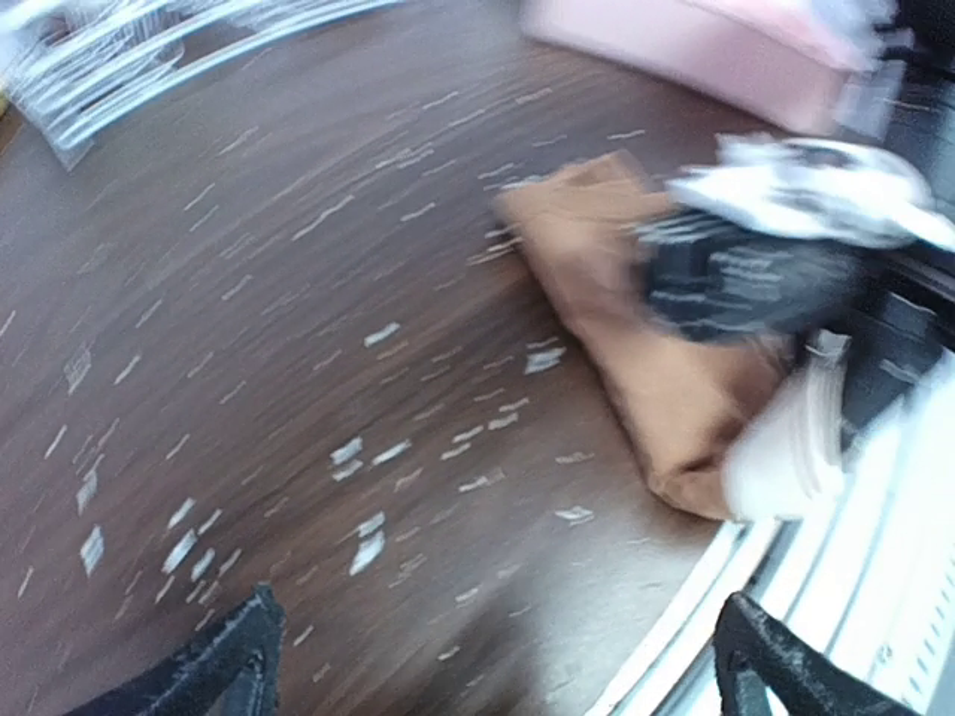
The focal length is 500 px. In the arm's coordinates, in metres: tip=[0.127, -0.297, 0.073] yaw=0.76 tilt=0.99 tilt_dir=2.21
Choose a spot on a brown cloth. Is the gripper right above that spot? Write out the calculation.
Brown cloth: at (684, 396)
Where the gripper would land: (462, 634)
Gap right in the picture ≈ 0.082 m
Gap up in the picture ≈ 0.085 m
Picture right, in the arm's axes = (cos(yaw), sin(yaw)) = (cos(0.76), sin(0.76)) = (0.725, 0.689)
Picture up, in the arm's axes = (-sin(yaw), cos(yaw)) = (-0.689, 0.725)
Move = gap right · picture right + gap up · picture up = 0.082 · (0.725, 0.689) + 0.085 · (-0.689, 0.725) = (0.001, 0.118) m
Target = tip + move = (0.127, -0.297) + (0.001, 0.118) = (0.128, -0.179) m
Distance to move = √(0.001² + 0.118²) = 0.118 m
Lined up (within 0.02 m)? 0.118 ≥ 0.02, so no
